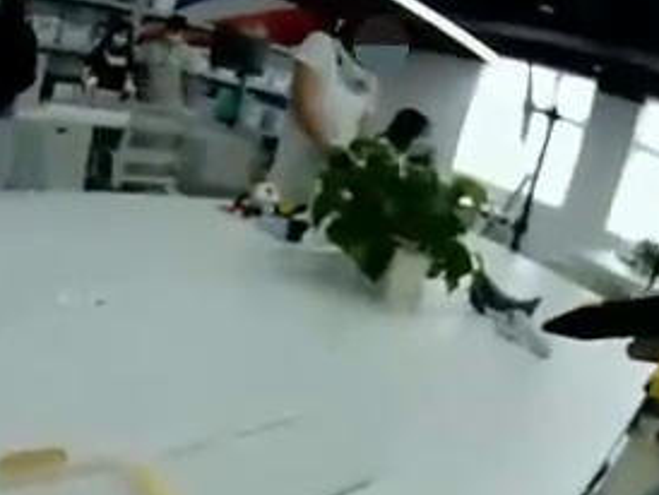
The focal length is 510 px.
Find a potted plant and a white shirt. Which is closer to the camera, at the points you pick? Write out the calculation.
Potted plant: at (386, 210), depth ≈ 89.1 cm
White shirt: at (347, 80), depth ≈ 180.7 cm
Depths: 89.1 < 180.7
Closer: potted plant
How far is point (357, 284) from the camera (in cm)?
104.7
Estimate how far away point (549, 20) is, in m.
4.12
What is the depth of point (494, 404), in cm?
70.2
